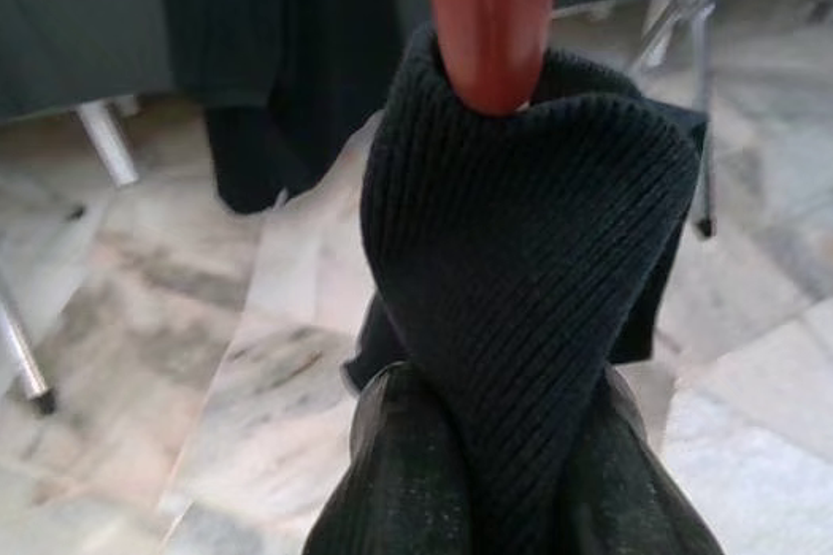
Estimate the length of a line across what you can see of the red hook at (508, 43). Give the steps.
Actual size ≈ 1.1 cm
Opposite edges: (438, 43), (546, 43)
Size in the image = 546 − 438 = 108 px
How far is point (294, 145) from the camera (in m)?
0.880
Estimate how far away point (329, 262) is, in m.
1.080
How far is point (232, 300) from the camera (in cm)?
103.7
